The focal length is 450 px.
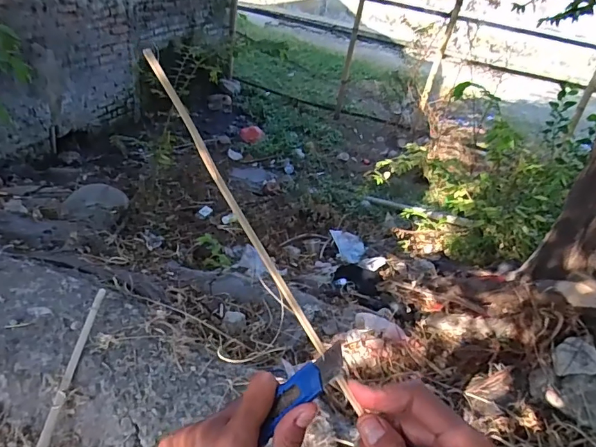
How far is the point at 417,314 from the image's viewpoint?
170.6 centimetres

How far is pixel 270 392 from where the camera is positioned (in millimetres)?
314

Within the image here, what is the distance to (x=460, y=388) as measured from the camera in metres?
1.30

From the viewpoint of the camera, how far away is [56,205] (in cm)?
221.8

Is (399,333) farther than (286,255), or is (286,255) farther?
(286,255)

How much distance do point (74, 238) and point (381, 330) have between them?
1.21 m

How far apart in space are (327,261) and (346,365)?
958 millimetres

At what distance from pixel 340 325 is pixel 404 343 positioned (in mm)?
217

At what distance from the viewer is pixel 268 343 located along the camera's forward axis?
1398 millimetres

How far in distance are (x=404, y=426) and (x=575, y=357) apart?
3.740 ft

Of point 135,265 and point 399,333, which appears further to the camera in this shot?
point 135,265

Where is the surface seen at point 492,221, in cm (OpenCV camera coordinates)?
(99.1, -0.8, 227.7)

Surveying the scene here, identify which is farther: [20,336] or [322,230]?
[322,230]

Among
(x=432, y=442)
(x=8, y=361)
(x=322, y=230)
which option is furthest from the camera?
(x=322, y=230)

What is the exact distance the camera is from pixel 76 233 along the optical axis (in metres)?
1.75

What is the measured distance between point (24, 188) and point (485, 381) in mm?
2352

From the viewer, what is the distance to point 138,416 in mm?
984

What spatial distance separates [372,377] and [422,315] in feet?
1.55

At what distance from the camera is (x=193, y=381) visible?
106.5 cm

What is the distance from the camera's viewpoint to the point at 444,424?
278 millimetres

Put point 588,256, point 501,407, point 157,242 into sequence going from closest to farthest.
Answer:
point 501,407 < point 588,256 < point 157,242

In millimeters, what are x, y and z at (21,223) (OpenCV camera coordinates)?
(-1164, -1, 1879)

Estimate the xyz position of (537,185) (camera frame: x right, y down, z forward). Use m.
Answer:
(1.138, -0.179, 2.123)
